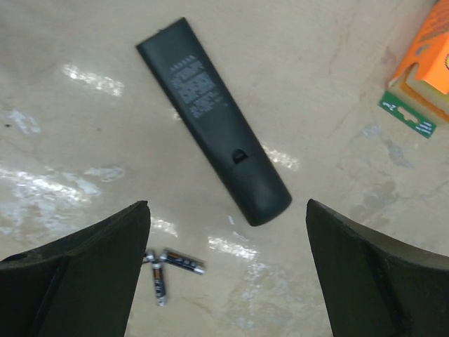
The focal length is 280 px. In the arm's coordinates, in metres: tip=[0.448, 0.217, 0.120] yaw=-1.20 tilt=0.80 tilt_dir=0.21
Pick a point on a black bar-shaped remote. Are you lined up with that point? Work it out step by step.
Black bar-shaped remote: at (173, 54)
Going straight down, the gripper lands at: (210, 182)
Error right in the picture ~ -0.030 m
Error up in the picture ~ 0.103 m
Picture right, in the arm's axes = (cos(yaw), sin(yaw)) = (cos(-1.20), sin(-1.20)) = (0.362, -0.932)
Picture up, in the arm's axes = (-sin(yaw), cos(yaw)) = (0.932, 0.362)
Move = error right * picture right + error up * picture up = -0.030 * (0.362, -0.932) + 0.103 * (0.932, 0.362) = (0.085, 0.065) m
New position = tip + move = (0.448, 0.217) + (0.085, 0.065) = (0.533, 0.282) m
Distance to move = sqrt(0.085**2 + 0.065**2) = 0.107 m
Lined up (within 0.02 m)? 0.107 >= 0.02, so no
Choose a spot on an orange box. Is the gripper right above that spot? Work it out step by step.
Orange box: at (415, 97)
Going straight down, the gripper lands at: (210, 182)
Error right in the picture ~ 0.185 m
Error up in the picture ~ 0.075 m
Picture right, in the arm's axes = (cos(yaw), sin(yaw)) = (cos(-1.20), sin(-1.20)) = (0.362, -0.932)
Picture up, in the arm's axes = (-sin(yaw), cos(yaw)) = (0.932, 0.362)
Move = error right * picture right + error up * picture up = 0.185 * (0.362, -0.932) + 0.075 * (0.932, 0.362) = (0.137, -0.145) m
New position = tip + move = (0.448, 0.217) + (0.137, -0.145) = (0.585, 0.072) m
Distance to move = sqrt(0.137**2 + (-0.145)**2) = 0.199 m
Lined up (within 0.02 m)? 0.199 >= 0.02, so no
